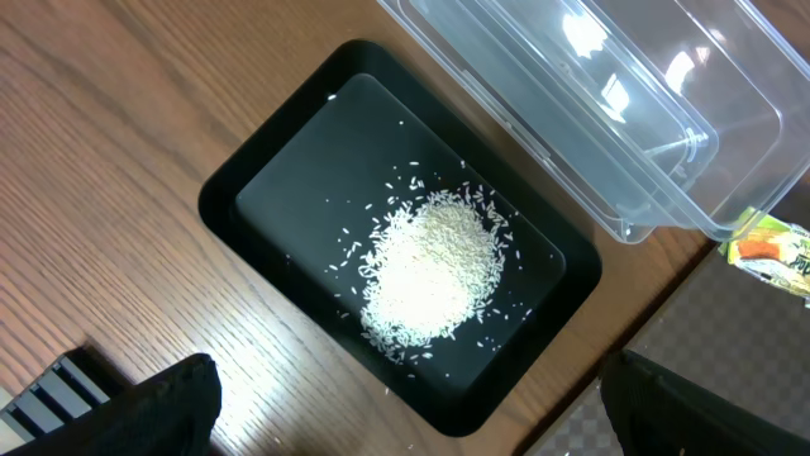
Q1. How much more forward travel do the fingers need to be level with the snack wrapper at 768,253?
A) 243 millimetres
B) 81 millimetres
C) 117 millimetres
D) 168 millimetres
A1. A

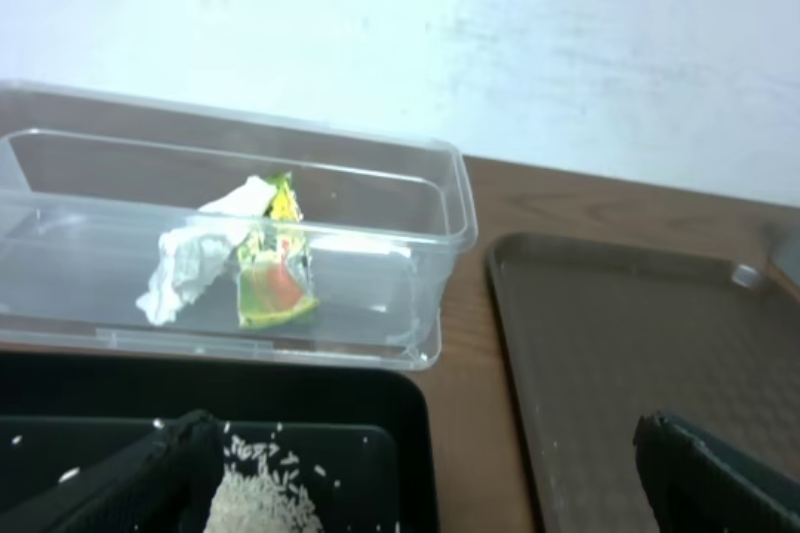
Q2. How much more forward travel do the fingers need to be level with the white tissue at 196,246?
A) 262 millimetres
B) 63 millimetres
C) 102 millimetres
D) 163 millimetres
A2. D

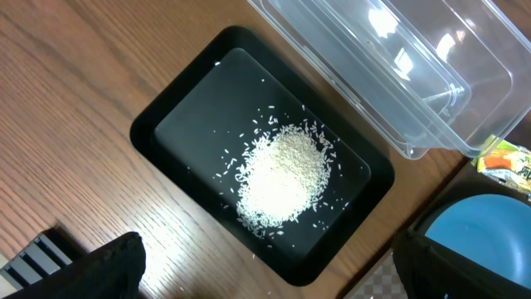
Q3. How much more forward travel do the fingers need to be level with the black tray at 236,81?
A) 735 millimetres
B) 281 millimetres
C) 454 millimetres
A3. B

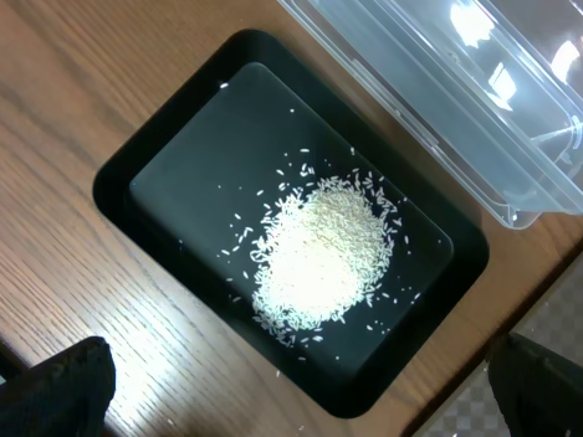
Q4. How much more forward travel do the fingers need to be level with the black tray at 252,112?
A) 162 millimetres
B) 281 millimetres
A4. B

